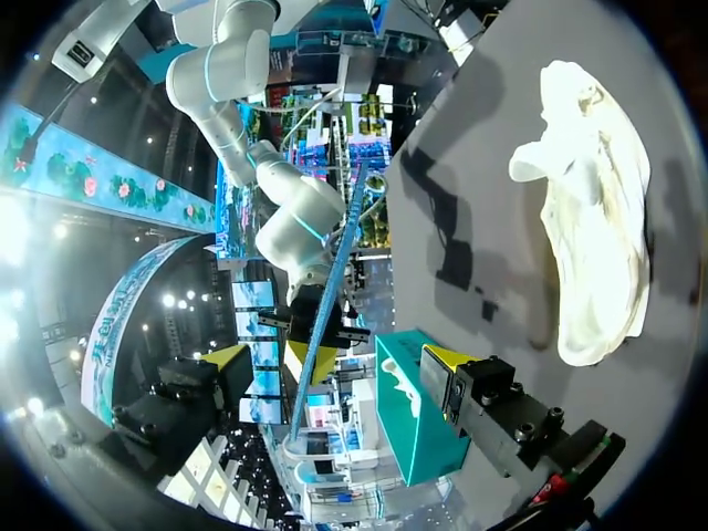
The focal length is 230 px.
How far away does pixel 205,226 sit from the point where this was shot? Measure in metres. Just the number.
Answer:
5.55
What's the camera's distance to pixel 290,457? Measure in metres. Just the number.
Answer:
4.44
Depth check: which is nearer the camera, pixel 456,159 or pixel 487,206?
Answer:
pixel 487,206
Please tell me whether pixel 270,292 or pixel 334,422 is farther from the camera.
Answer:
pixel 270,292
